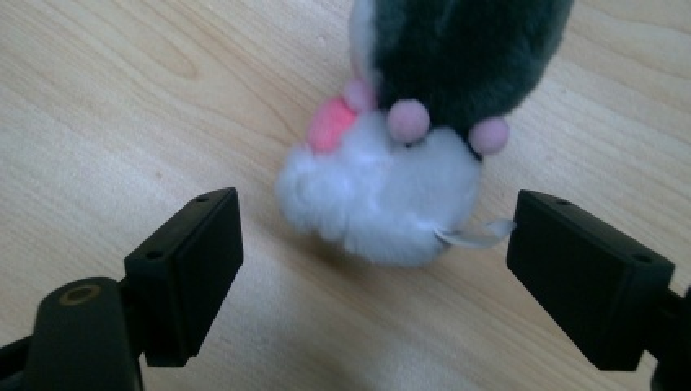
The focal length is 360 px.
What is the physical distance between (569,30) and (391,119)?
10.1 centimetres

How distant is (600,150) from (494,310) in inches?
2.95

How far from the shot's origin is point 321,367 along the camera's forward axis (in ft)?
0.454

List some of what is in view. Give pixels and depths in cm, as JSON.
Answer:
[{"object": "plush toy", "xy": [416, 153], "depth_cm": 8.9}]

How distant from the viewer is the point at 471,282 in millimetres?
138

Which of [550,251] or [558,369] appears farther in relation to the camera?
[558,369]

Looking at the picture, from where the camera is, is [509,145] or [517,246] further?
[509,145]

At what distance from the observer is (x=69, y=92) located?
133 millimetres

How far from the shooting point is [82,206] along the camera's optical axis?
5.31 inches

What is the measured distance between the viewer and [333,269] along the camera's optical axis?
0.450ft

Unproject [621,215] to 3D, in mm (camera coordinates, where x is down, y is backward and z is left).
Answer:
(8, -138, -109)

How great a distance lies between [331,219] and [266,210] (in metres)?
0.051

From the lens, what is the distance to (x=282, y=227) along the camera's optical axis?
0.136 meters

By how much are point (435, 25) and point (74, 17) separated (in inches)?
5.43

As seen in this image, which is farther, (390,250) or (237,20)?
(237,20)

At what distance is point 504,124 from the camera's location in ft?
0.298

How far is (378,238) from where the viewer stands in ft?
0.306

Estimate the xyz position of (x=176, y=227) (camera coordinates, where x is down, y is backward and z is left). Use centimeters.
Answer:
(0.7, -7.6, 3.6)
